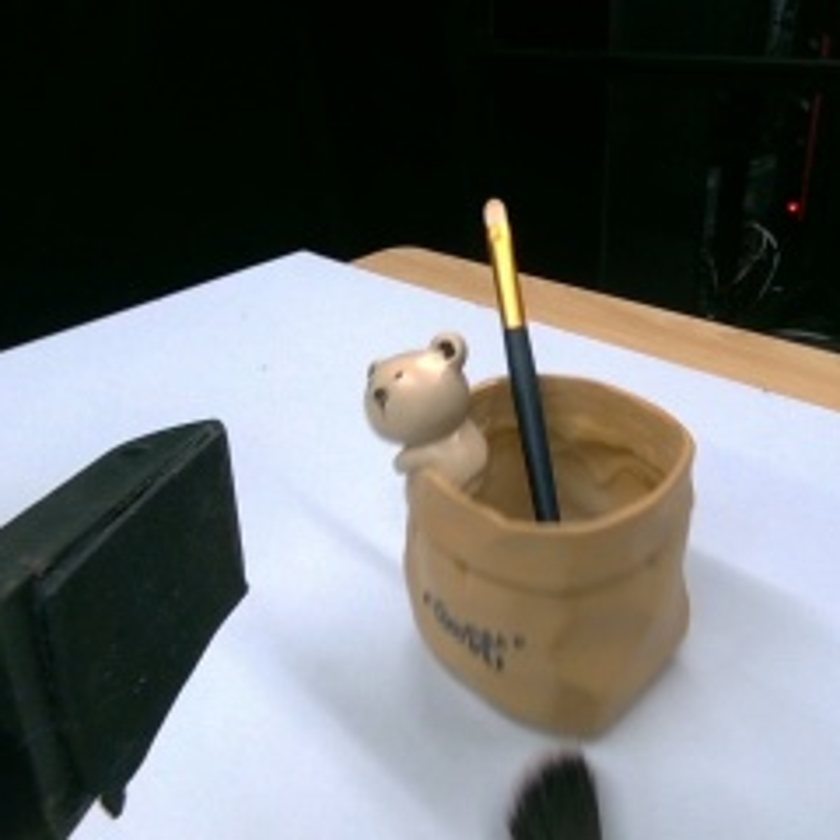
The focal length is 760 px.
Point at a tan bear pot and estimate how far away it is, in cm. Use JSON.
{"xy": [547, 603], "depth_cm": 18.2}
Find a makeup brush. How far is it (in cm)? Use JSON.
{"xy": [547, 796], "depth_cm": 17.8}
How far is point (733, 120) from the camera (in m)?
1.740
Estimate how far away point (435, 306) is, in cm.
49.7
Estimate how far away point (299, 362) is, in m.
0.435
